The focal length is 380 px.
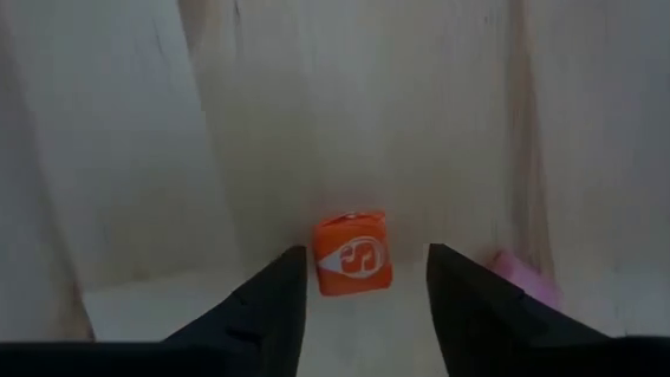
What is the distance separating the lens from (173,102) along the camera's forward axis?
98 millimetres

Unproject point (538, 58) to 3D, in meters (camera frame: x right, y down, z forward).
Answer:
(0.057, -0.037, 0.109)

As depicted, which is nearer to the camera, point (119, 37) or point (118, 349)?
point (118, 349)

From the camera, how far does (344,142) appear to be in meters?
0.106

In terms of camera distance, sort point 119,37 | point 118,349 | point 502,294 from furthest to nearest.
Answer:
point 119,37, point 502,294, point 118,349

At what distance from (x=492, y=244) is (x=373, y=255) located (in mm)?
39

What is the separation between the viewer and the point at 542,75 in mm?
110

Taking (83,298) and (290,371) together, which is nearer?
(290,371)

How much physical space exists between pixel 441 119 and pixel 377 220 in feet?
0.110

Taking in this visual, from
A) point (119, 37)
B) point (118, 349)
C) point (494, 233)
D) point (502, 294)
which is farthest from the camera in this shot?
point (494, 233)

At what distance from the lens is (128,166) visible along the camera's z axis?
9.9 centimetres

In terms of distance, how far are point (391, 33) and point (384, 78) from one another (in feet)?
0.038

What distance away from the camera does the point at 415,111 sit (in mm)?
107

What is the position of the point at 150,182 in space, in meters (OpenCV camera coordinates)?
(-0.049, -0.002, 0.101)

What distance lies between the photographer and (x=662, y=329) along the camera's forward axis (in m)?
0.131

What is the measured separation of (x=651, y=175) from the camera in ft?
0.396

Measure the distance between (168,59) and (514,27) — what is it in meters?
0.093

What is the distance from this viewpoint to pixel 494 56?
108mm

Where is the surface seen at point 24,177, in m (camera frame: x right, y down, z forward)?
(-0.081, -0.003, 0.096)

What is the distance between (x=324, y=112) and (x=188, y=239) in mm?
51

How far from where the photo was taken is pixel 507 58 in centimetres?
10.8

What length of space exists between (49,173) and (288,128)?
2.51 inches

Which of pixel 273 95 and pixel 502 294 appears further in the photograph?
pixel 273 95
